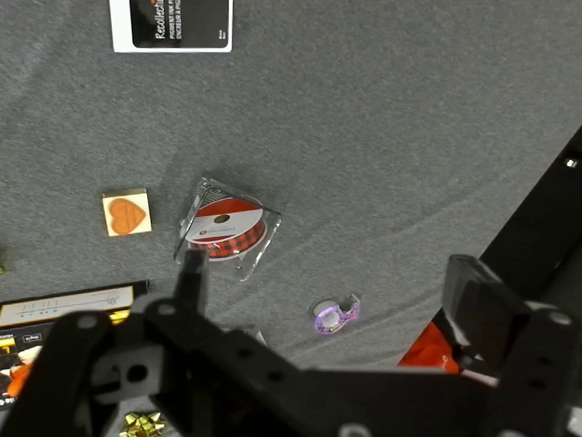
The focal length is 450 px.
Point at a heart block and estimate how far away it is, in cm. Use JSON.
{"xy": [126, 216], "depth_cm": 53.0}
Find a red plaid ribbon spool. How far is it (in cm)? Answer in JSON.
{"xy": [228, 224], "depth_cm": 50.6}
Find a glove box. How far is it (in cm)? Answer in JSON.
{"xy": [11, 332], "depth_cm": 53.9}
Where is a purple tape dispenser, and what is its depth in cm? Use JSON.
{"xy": [329, 317], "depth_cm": 71.0}
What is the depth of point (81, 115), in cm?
48.5
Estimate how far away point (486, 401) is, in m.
0.09
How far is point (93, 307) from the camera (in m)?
0.57
